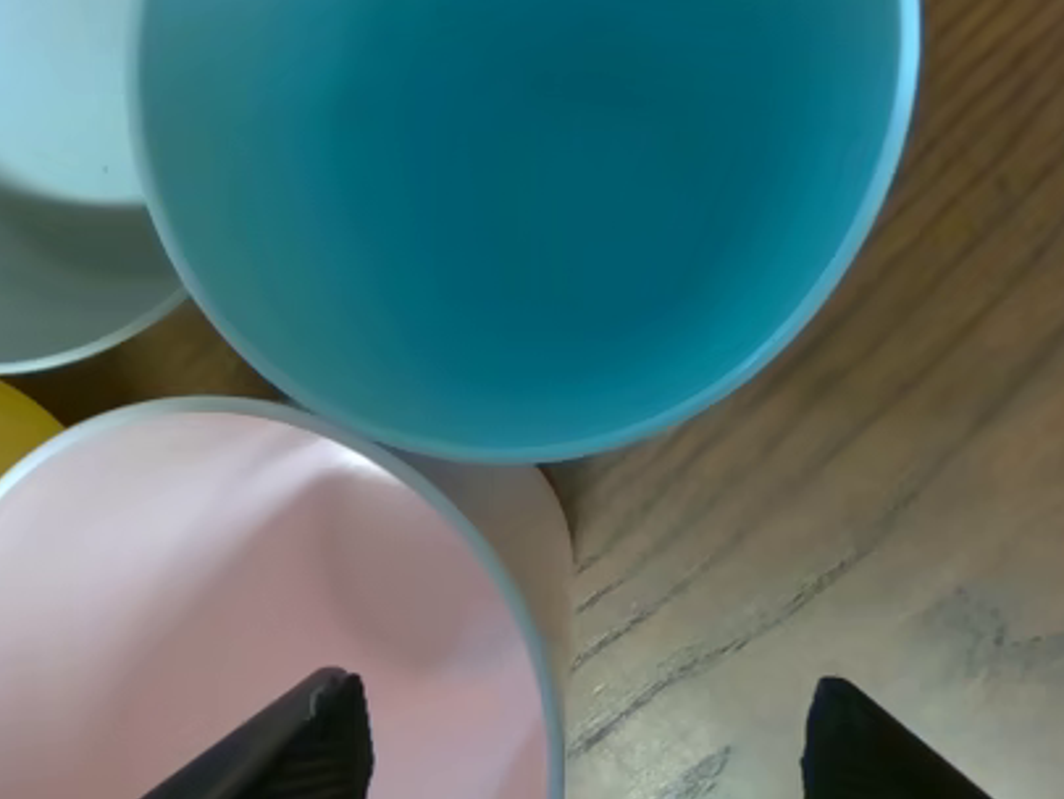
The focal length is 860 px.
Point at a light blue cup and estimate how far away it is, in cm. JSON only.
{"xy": [521, 172], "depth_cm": 16.1}
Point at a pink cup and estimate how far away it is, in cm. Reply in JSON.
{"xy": [219, 550], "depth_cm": 14.2}
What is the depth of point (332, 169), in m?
0.113
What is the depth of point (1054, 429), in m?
0.156
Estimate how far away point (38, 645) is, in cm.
10.7
